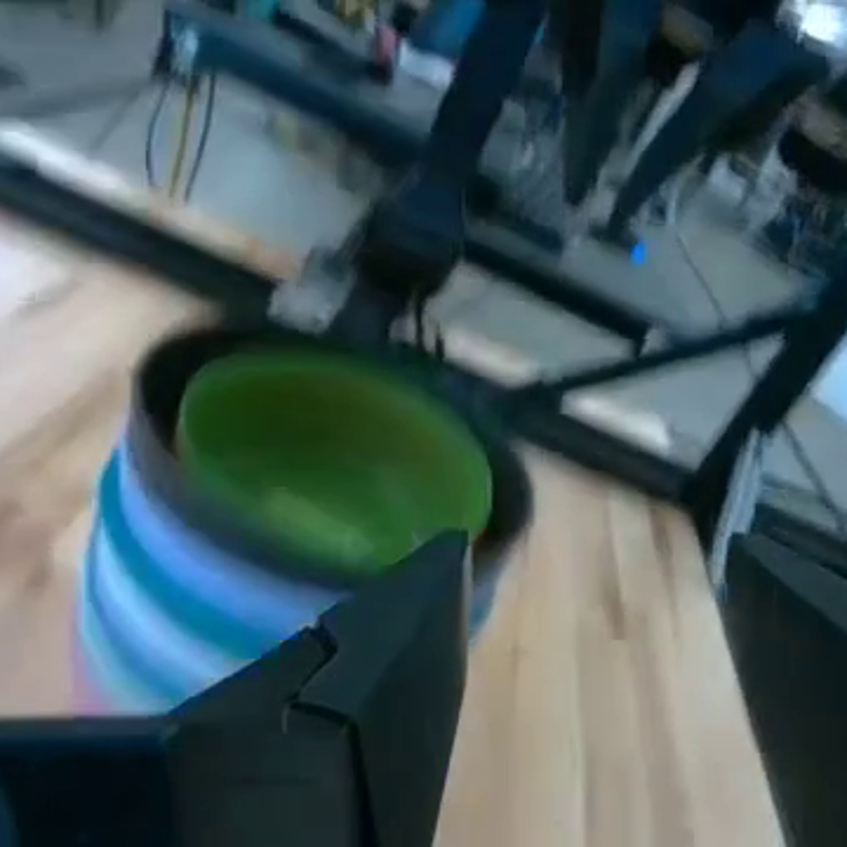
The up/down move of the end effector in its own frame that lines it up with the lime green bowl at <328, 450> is 6.6 cm down.
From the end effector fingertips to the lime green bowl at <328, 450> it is 24.5 cm.
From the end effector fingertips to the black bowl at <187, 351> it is 22.3 cm.
